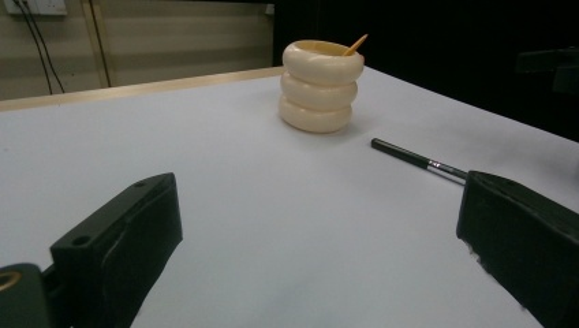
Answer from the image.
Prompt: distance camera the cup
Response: 34.2 centimeters

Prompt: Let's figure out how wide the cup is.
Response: 9.7 centimeters

